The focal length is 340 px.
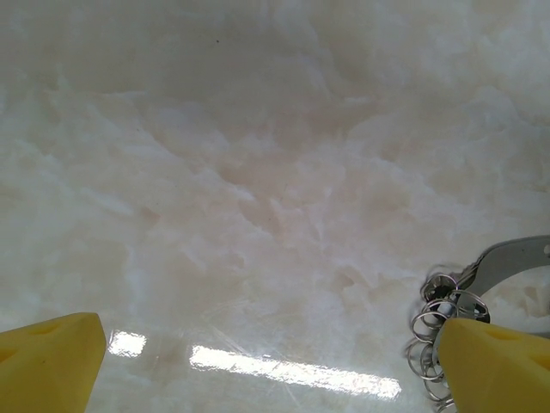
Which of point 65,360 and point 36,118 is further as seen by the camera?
point 36,118

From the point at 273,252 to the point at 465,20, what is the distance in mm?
183

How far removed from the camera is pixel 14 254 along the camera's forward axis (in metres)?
0.179

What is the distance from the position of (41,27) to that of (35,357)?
0.176m

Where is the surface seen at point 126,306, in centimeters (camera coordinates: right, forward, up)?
(-8.0, 19.0, -5.5)

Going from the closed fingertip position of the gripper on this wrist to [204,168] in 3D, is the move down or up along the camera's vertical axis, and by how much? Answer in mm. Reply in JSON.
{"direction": "up", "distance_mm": 57}

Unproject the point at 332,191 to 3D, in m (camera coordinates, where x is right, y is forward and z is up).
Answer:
(0.037, 0.201, 0.011)

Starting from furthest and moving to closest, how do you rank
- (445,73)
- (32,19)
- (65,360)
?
(445,73), (32,19), (65,360)

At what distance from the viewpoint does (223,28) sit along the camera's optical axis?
0.185 meters

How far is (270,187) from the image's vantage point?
0.641 feet

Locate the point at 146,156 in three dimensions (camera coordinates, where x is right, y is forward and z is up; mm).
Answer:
(-67, 185, 29)

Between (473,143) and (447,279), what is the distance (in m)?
0.088

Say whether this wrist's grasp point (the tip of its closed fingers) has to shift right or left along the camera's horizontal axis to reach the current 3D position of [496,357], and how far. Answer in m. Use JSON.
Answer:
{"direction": "right", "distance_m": 0.048}

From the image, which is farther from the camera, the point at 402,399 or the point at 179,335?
the point at 402,399

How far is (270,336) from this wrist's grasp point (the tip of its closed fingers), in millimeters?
117

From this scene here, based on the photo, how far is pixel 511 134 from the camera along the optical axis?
214 mm

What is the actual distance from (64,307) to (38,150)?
0.086 m

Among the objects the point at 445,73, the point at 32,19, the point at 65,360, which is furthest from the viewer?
the point at 445,73

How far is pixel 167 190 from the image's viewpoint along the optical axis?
18.8 cm

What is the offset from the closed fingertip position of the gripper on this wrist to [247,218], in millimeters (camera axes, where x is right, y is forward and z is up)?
(-14, 101, 29)

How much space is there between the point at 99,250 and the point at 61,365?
0.388 ft

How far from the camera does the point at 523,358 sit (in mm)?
68

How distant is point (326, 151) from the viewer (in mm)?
198

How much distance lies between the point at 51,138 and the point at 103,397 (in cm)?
14.7

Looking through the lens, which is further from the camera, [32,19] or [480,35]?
[480,35]

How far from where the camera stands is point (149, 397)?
19.6cm

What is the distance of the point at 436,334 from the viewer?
0.219m
